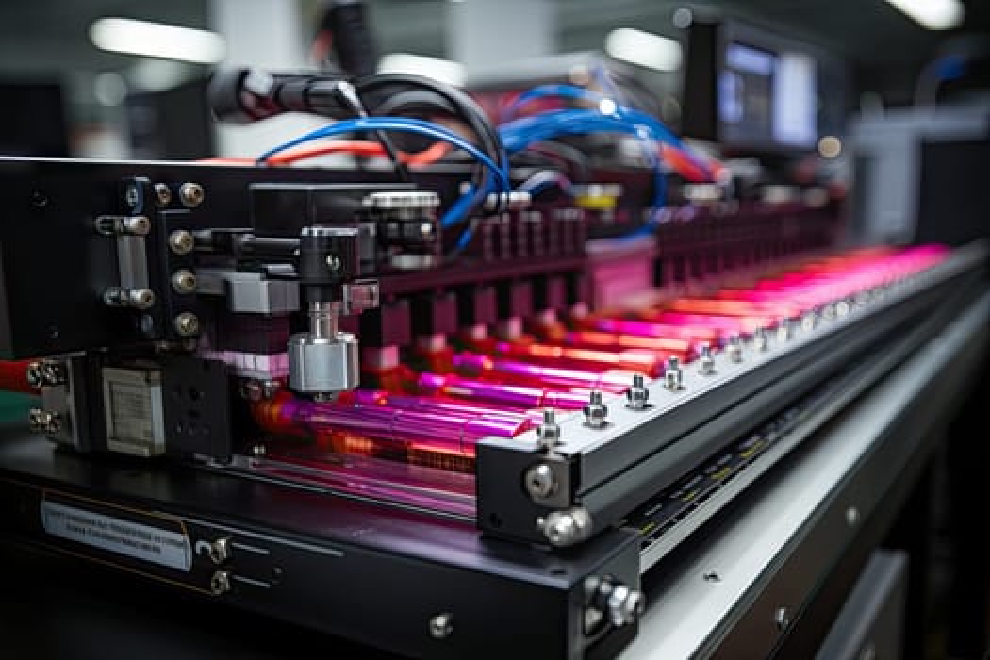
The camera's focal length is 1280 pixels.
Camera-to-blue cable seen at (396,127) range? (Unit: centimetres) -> 102.6
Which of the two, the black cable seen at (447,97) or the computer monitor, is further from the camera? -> computer monitor
